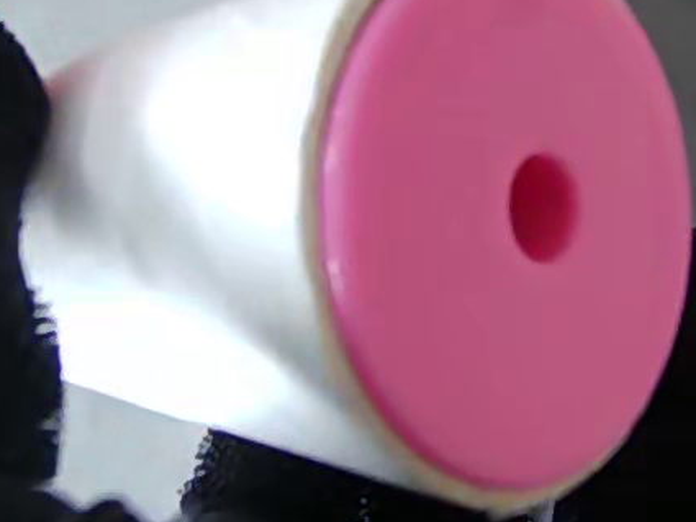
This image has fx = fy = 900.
Input: Guess how far the pink end cap at (505, 213) is from the lens.
1) 32.0 cm 2) 15.6 cm 3) 65.5 cm 4) 7.6 cm
Output: 4
Input: Is the spot at pixel (487, 144) at less than 5.3 cm from the camera?
1) Yes 2) No
Output: 2
Input: Give me the depth of the spot at pixel (642, 319).
1) 17.7 cm 2) 8.5 cm
Output: 2
Input: the depth at the spot at pixel (320, 166)?
1) 11.6 cm 2) 6.9 cm 3) 4.1 cm 4) 19.6 cm
Output: 2
Input: Camera-to-spot at pixel (251, 153) range?
1) 7.3 cm 2) 4.1 cm 3) 13.1 cm 4) 2.3 cm
Output: 1
Input: What's the distance from my viewpoint to the spot at pixel (10, 396)?
1) 3.4 cm 2) 6.7 cm 3) 13.1 cm 4) 1.7 cm
Output: 2
